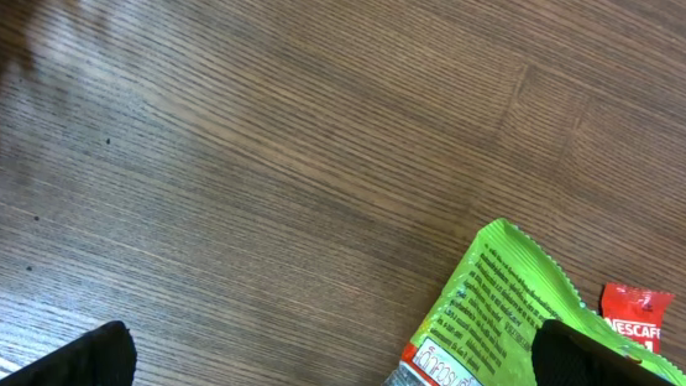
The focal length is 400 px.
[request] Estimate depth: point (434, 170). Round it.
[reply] It's 20 centimeters away.
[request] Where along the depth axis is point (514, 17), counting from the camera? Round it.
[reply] About 20 centimeters from the camera.
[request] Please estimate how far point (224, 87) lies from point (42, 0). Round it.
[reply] I get 9 centimeters.
